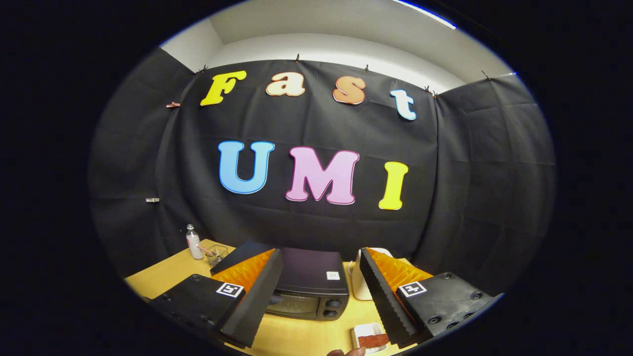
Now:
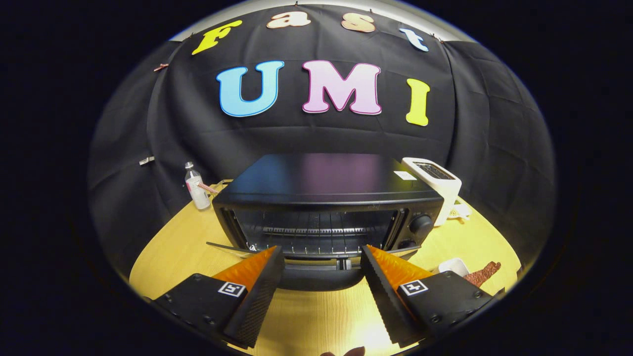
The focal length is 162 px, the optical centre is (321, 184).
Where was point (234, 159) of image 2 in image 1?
[226, 226]
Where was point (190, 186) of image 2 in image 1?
[189, 241]
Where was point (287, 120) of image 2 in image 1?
[272, 203]
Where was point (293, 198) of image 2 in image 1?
hidden
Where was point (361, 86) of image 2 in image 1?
[338, 176]
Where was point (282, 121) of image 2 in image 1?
[268, 204]
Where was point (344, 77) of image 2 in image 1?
[324, 167]
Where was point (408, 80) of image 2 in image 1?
[386, 164]
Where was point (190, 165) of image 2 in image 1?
[191, 227]
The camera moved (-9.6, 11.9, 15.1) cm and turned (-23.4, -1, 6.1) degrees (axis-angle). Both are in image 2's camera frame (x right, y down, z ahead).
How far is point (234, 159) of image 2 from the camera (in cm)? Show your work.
In image 1: (226, 226)
Lens distortion: too large to triangulate
Estimated depth ≈ 64.5 cm
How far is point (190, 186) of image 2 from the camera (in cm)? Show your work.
In image 1: (189, 241)
Lens distortion: too large to triangulate
Estimated depth ≈ 38.5 cm
